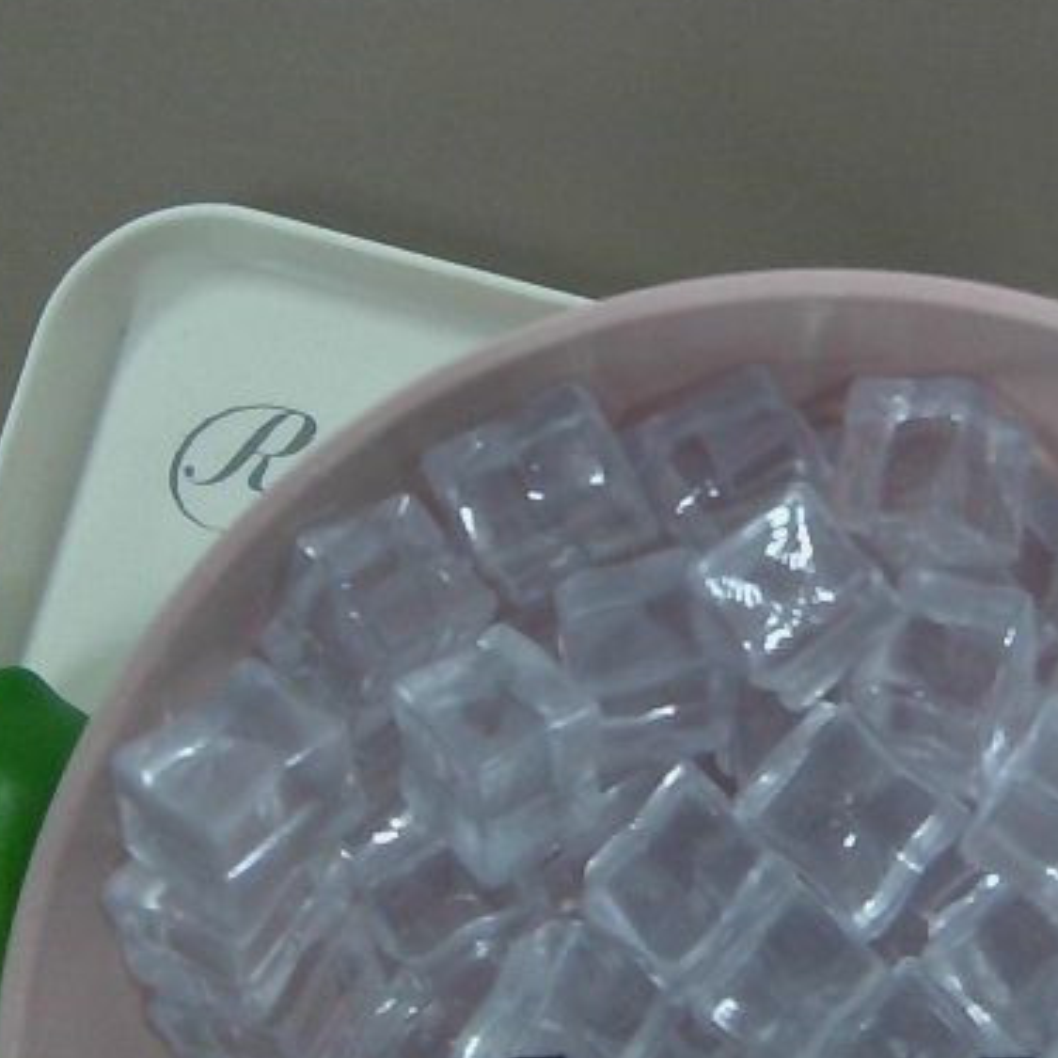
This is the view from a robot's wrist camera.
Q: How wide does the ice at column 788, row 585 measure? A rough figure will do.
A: Approximately 0.02m
